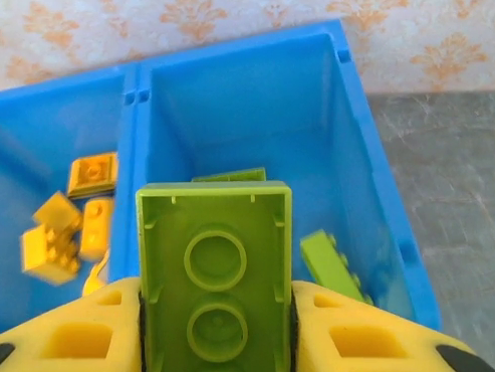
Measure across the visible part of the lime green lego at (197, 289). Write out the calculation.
Actual span ≈ 3.0 cm
Endpoints: (142, 289), (290, 289)
Span in the image = 290 - 142 = 148 px
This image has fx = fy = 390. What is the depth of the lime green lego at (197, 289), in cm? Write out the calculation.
Depth = focal length · actual span / span in the image = 390 · 3.0 / 148 = 7.9 cm
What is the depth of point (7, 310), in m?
0.32
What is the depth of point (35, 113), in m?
0.33
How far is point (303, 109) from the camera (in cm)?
34.1
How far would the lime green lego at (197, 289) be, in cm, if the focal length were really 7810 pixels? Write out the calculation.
Depth = focal length · actual span / span in the image = 7810 · 3.0 / 148 = 158.3 cm
